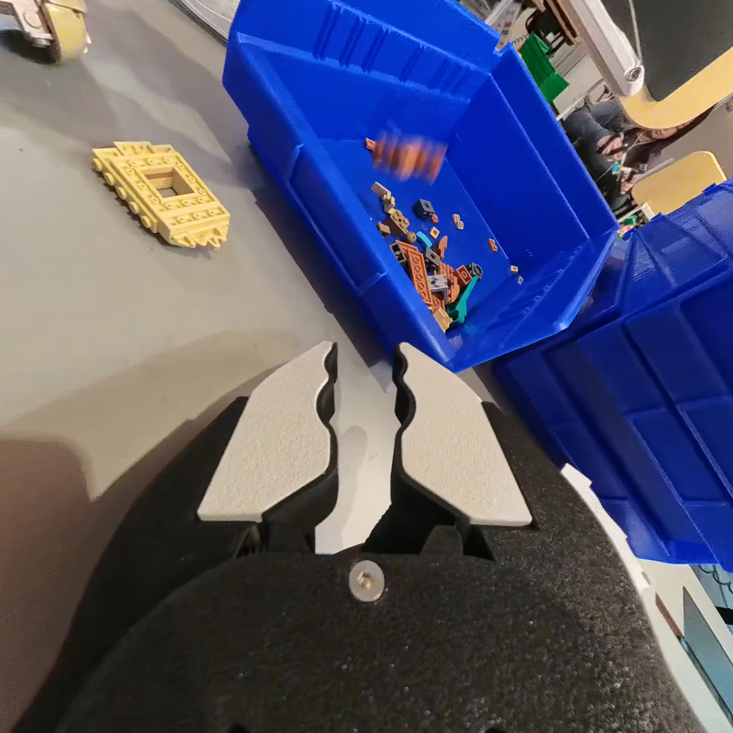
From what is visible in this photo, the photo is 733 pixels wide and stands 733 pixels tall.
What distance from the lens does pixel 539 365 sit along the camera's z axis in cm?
23.2

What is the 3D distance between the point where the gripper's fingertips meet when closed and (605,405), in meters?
0.19

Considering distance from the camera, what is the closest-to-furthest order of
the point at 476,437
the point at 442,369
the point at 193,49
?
the point at 476,437 < the point at 442,369 < the point at 193,49

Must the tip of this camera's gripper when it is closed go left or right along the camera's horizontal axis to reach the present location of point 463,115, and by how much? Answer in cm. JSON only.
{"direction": "right", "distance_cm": 10.8}

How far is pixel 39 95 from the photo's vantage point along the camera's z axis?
0.459 feet

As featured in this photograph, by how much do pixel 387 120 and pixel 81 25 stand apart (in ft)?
0.70

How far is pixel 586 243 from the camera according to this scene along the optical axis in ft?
1.02

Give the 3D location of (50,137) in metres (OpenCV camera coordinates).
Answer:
(-0.141, -0.102, 0.137)

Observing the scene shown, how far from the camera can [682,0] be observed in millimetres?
305

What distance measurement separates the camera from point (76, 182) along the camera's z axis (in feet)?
0.45

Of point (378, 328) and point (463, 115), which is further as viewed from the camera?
point (463, 115)

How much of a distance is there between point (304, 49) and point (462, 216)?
8.65 inches

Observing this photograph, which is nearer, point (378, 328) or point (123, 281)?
point (123, 281)

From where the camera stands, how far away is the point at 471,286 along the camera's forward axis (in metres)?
0.27

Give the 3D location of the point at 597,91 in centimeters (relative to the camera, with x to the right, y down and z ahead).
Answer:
(256.8, -306.5, 342.2)

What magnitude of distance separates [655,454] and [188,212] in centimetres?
31.9

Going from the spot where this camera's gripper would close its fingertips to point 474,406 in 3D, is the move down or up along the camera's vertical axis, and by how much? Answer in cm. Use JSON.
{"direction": "down", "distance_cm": 2.1}

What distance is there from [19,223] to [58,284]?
28 mm

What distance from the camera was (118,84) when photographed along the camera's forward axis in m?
0.16

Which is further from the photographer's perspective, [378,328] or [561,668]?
[378,328]

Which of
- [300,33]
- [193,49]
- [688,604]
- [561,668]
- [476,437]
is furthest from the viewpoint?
[688,604]

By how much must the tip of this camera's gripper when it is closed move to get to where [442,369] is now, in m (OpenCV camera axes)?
(0.028, 0.010, -0.034)

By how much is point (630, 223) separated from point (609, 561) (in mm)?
2059

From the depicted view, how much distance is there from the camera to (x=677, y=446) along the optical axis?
200mm

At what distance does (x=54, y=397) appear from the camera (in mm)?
110

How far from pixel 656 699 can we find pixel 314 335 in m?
0.17

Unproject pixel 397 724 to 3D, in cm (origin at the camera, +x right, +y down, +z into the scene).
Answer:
(0.4, 4.3, 3.7)
